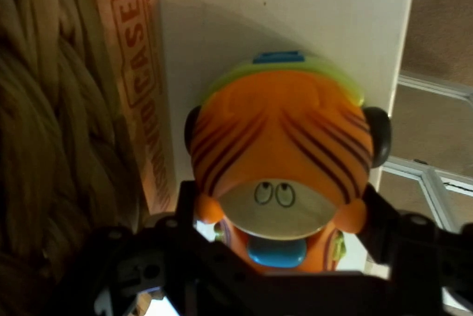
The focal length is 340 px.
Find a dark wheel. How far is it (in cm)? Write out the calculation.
Position in the image: (376, 116)
Opposite edges: (375, 107), (384, 161)
Size in pixels = sqrt((384 - 375)^2 + (161 - 107)^2) = 55 px
True size ≈ 2.5 cm
Distance = focal length * true size / size in pixels = 340 * 2.5 / 55 = 15.5 cm
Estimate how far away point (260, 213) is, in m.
0.134
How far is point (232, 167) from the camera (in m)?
0.137
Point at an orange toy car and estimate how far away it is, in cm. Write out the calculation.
Position in the image: (288, 144)
Opposite edges: (208, 97), (363, 224)
Size in pixels = sqrt((363 - 208)^2 + (224 - 97)^2) = 200 px
True size ≈ 8.2 cm
Distance = focal length * true size / size in pixels = 340 * 8.2 / 200 = 13.9 cm
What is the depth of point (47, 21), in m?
0.092
